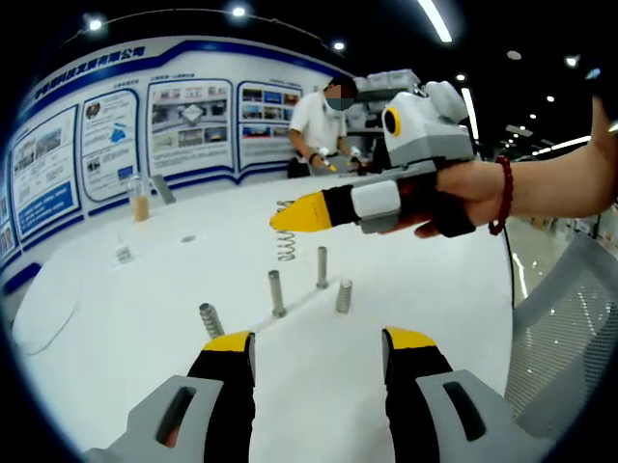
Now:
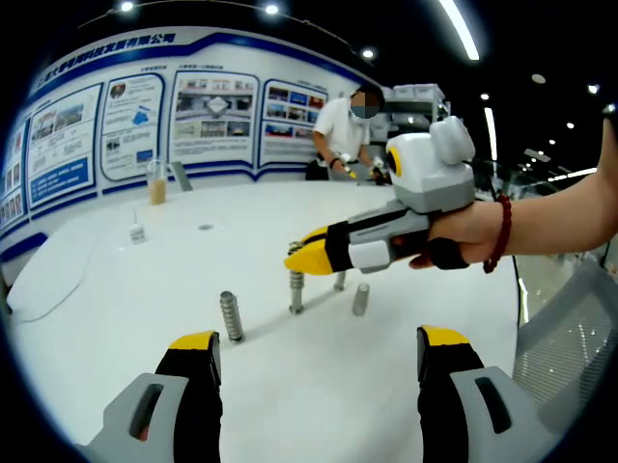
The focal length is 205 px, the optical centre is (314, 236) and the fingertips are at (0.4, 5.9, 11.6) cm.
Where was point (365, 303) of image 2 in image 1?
[348, 299]
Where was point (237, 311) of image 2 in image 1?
[218, 321]
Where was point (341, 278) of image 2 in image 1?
[322, 276]
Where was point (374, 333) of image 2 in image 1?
[359, 329]
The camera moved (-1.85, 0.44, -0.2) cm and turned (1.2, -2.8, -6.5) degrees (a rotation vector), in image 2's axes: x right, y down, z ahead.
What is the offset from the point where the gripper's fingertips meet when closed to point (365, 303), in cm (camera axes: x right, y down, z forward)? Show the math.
In image 1: (348, 299)
Lens distortion: too large to triangulate
Depth ≈ 23.7 cm
Right of the camera ≈ 6.2 cm
Down from the camera ≈ 8.2 cm
Offset = (right, down, depth) - fingertips = (6.2, 8.2, 23.7) - (0.4, 5.9, 11.6) = (5.8, 2.3, 12.1) cm
Would closing now pinch that exact spot? no
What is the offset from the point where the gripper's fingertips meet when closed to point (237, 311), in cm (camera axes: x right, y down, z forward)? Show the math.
In image 1: (218, 321)
Lens distortion: too large to triangulate
Depth ≈ 16.5 cm
Right of the camera ≈ -6.9 cm
Down from the camera ≈ 6.6 cm
Offset = (right, down, depth) - fingertips = (-6.9, 6.6, 16.5) - (0.4, 5.9, 11.6) = (-7.3, 0.7, 4.9) cm
Would closing now pinch that exact spot? no
